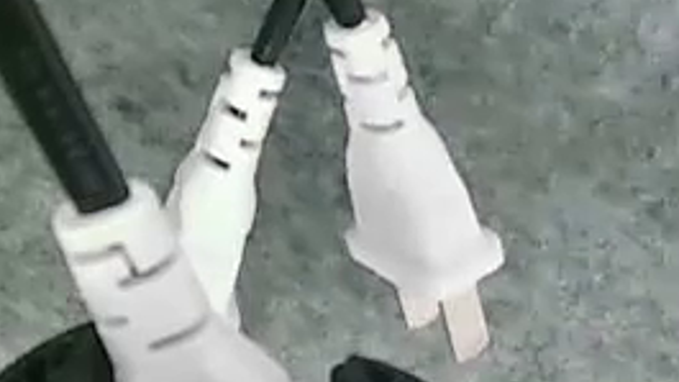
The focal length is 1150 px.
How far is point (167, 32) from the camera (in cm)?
16.8
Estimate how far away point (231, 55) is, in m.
0.165
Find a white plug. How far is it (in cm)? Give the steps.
Pixel: (416, 234)
Endpoints: (354, 213), (451, 163)
Size in the image = √((451 − 354)² + (213 − 163)²) = 109 px
Real size ≈ 1.6 cm
Distance from the camera = focal length × real size / size in the image = 1150 × 1.6 / 109 = 16.9 cm
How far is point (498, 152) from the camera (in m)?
0.182
